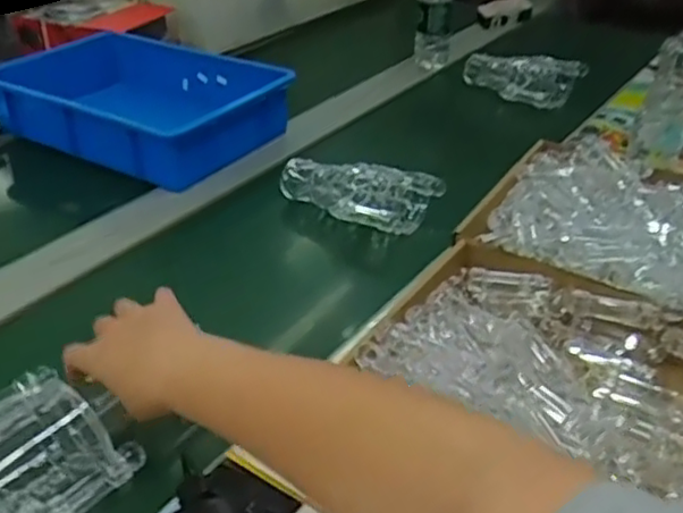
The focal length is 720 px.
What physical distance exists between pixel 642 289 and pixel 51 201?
0.867m

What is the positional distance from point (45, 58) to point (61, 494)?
80.6 centimetres

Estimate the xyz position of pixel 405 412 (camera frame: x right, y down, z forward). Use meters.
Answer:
(0.031, 0.076, 0.356)

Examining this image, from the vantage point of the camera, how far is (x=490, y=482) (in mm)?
321

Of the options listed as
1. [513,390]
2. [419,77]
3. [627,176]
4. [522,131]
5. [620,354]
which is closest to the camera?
[513,390]

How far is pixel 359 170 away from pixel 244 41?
0.718 metres

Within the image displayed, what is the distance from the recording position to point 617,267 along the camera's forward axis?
2.260 feet

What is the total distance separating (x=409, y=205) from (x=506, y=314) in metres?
0.242

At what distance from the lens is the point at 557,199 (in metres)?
0.781

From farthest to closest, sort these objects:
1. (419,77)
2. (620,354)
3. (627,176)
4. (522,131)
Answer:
(419,77)
(522,131)
(627,176)
(620,354)

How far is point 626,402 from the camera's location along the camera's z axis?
1.909 feet

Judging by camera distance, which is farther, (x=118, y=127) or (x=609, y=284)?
(x=118, y=127)

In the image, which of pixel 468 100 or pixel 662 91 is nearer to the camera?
pixel 662 91

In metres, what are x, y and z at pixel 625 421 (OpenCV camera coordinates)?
(0.217, 0.126, 0.558)

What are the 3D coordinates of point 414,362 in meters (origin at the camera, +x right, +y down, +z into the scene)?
(0.057, 0.082, 0.565)

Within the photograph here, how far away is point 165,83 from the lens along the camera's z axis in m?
1.154

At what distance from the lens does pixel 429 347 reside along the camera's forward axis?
0.587m

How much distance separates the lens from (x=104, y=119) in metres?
0.935

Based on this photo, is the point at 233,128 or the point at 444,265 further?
the point at 233,128

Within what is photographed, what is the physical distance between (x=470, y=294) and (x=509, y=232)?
101mm

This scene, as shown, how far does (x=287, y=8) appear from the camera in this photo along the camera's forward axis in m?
1.515

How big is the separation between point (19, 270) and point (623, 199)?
2.297 feet

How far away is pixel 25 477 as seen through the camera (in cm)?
51.9
